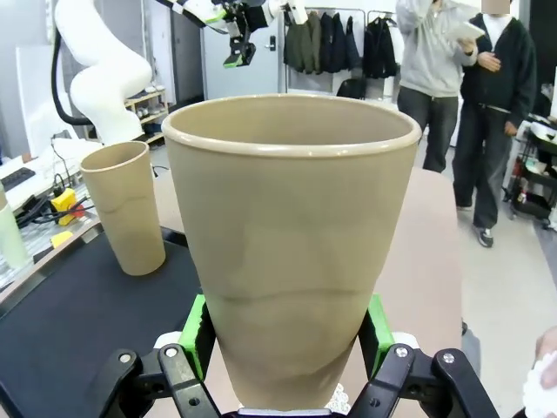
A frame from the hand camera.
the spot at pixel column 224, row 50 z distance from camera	391 cm
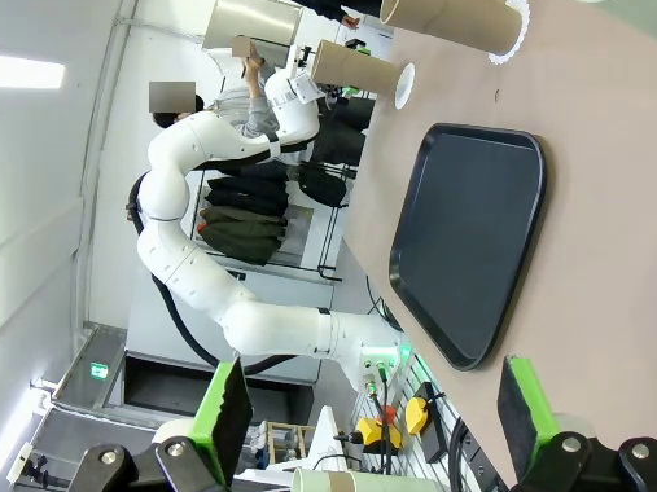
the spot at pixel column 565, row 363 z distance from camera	35 cm
